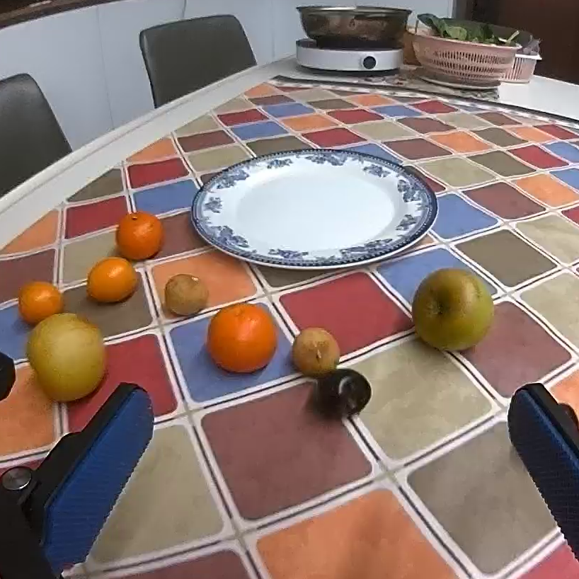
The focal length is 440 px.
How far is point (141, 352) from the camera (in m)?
0.250
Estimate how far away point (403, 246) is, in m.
0.321
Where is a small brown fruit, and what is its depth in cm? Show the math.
Location: (314, 349)
Edges: (291, 352), (339, 352)
Size in the image = 339 − 291 = 48 px
True size ≈ 2.6 cm
Distance from the camera = focal length × true size / size in the image = 440 × 2.6 / 48 = 23.8 cm
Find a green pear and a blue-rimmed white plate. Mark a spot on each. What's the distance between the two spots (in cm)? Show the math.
Green pear: at (451, 307), depth ≈ 23.4 cm
Blue-rimmed white plate: at (302, 208), depth ≈ 39.4 cm
Gap across the image ≈ 11.7 cm
Depth gap = 39.4 − 23.4 = 16.0 cm
Total distance = √(gap across the image² + depth gap²) = √(11.7² + 16.0²) = 19.8 cm
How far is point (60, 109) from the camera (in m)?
0.967
